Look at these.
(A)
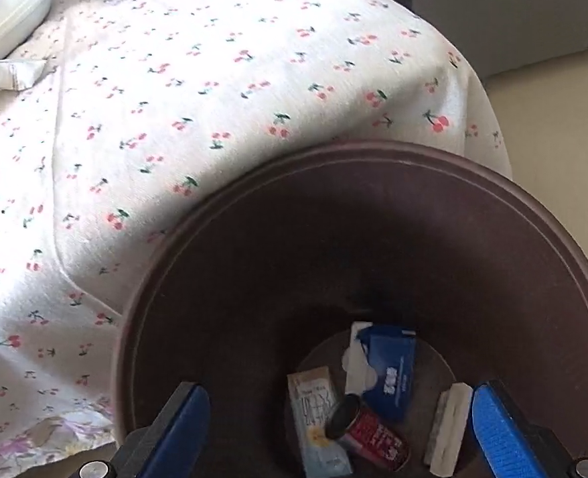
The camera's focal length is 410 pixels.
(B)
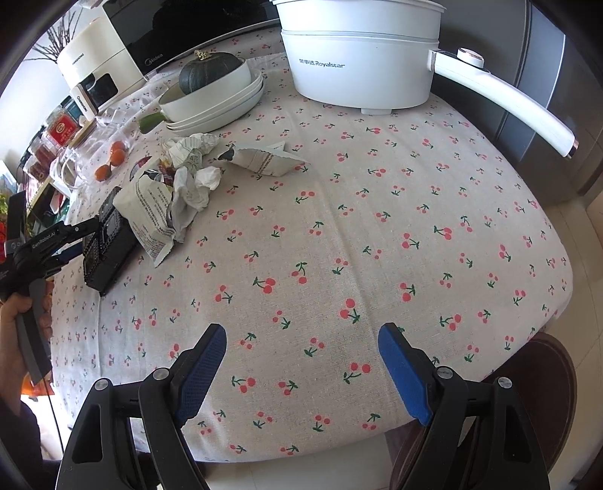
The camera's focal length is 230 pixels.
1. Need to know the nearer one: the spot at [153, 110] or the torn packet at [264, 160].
the torn packet at [264, 160]
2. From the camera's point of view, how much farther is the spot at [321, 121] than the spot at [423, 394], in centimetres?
19 centimetres
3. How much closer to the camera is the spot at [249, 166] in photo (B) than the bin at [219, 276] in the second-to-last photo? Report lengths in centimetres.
5 centimetres
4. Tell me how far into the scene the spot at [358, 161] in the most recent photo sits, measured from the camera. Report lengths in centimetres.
21 centimetres
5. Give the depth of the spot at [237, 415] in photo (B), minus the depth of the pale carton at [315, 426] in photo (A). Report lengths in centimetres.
-23 centimetres
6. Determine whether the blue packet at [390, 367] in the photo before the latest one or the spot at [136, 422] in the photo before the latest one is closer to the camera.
the spot at [136, 422] in the photo before the latest one
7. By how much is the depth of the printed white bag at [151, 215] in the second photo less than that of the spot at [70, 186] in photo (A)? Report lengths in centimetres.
3 centimetres
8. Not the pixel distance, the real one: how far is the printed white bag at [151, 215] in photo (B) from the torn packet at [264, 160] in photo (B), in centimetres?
13 centimetres
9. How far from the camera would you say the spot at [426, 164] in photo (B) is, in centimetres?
20 centimetres
